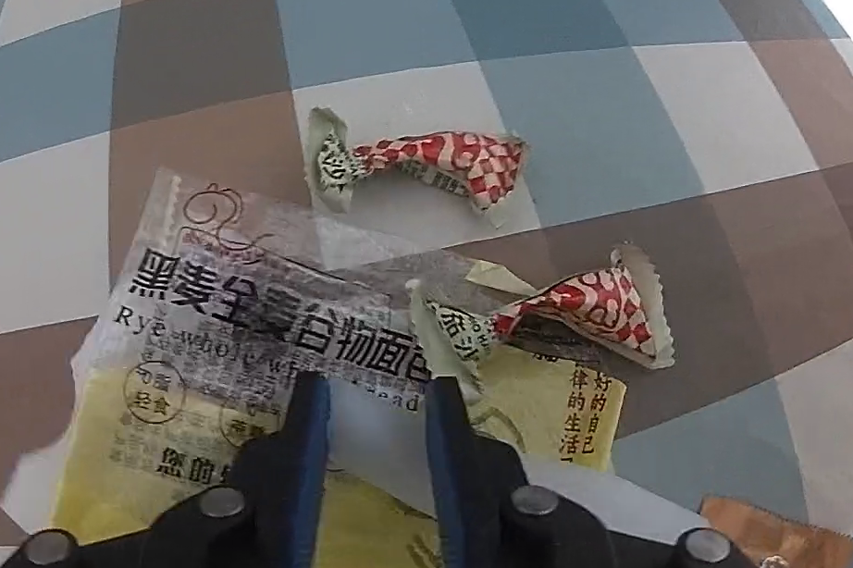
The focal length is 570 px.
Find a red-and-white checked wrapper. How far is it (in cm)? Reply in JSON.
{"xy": [479, 169], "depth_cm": 15.1}
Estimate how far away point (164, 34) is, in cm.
19.1
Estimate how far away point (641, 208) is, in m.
0.164
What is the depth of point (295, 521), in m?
0.076
